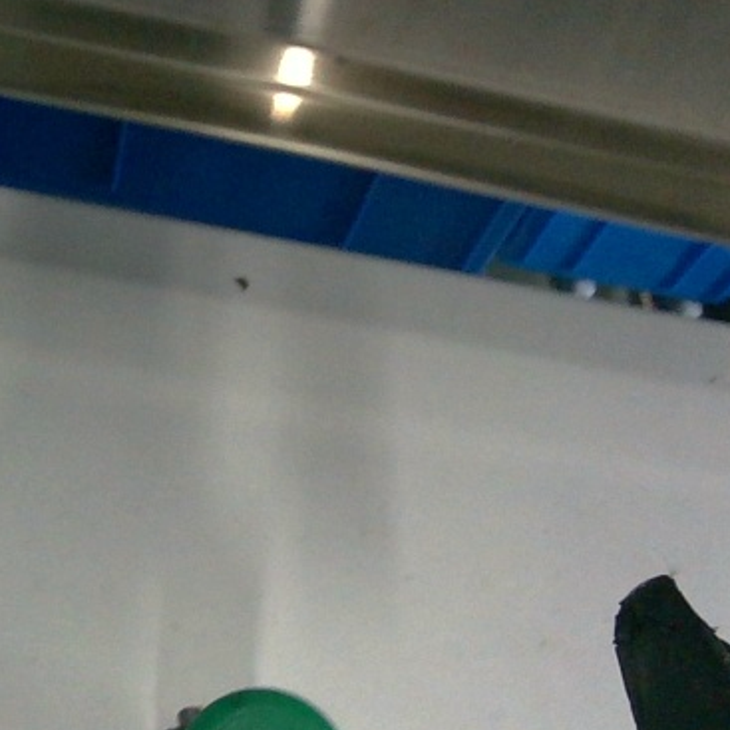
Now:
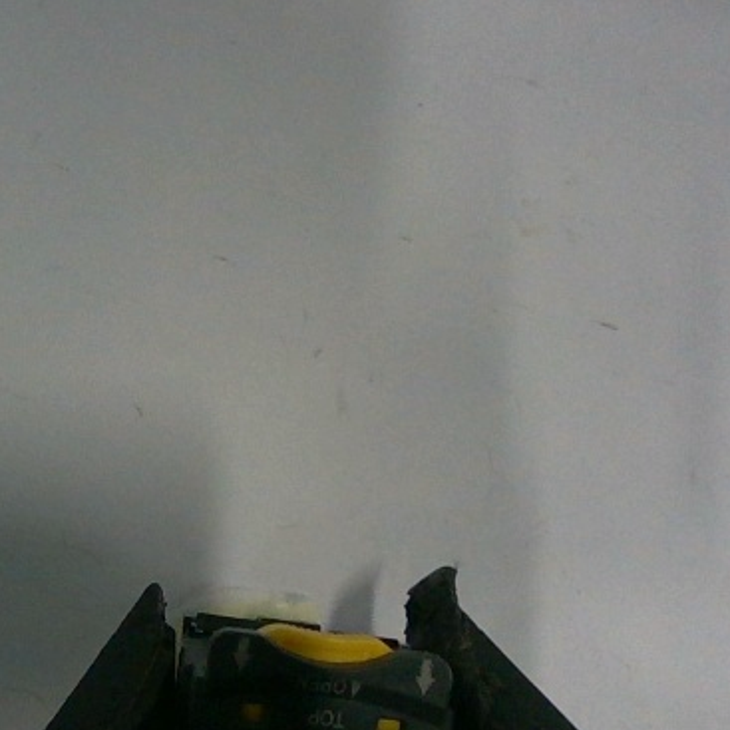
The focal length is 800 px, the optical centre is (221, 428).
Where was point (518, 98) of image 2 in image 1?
[364, 483]
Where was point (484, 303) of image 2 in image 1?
[352, 585]
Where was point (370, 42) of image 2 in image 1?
[290, 459]
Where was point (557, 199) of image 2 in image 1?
[387, 532]
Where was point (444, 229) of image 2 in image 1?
[330, 549]
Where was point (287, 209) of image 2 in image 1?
[252, 541]
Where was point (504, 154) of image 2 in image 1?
[358, 510]
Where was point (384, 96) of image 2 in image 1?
[298, 485]
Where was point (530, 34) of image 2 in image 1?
[368, 452]
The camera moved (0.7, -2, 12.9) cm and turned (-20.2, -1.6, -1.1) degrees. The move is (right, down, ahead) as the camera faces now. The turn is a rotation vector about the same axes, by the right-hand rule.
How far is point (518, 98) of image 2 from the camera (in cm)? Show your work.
In image 1: (364, 483)
Lens distortion: small
With the camera's turn undone = (364, 483) rotated by (20.2, 1.6, 1.1) degrees = (395, 197)
Parallax in x = 395 - 518 = -123 px
Pixels from centre = 395 - 221 = 174 px
Depth = (focal length × move right - pixels from centre × move ahead) / parallax = (800 × 0.7 - 174 × 12.9) / (-123) = (560 - 2244.6) / (-123) = -1684.6 / (-123) = 13.7 cm
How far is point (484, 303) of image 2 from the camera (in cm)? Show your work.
In image 1: (352, 585)
Lens distortion: small
With the camera's turn undone = (352, 585) rotated by (20.2, 1.6, 1.1) degrees = (374, 303)
Parallax in x = 374 - 484 = -110 px
Pixels from centre = 374 - 221 = 153 px
Depth = (focal length × move right - pixels from centre × move ahead) / parallax = (800 × 0.7 - 153 × 12.9) / (-110) = (560 - 1973.7) / (-110) = -1413.7 / (-110) = 12.9 cm
